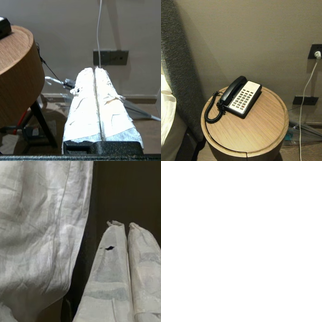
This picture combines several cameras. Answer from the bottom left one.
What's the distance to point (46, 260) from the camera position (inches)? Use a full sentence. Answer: The distance between the lens and point (46, 260) is 13.3 inches.
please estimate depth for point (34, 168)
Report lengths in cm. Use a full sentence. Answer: The camera is separated from point (34, 168) by 38.1 centimeters.
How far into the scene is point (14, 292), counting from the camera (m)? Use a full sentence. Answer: Relative to the camera, point (14, 292) sits at a depth of 0.285 meters.
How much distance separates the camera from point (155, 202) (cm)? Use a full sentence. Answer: Point (155, 202) is at a depth of 79.0 centimeters.
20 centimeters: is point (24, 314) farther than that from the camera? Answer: Yes.
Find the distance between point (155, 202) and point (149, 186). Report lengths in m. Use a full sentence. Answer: A string stretched from point (155, 202) to point (149, 186) would measure 0.050 meters.
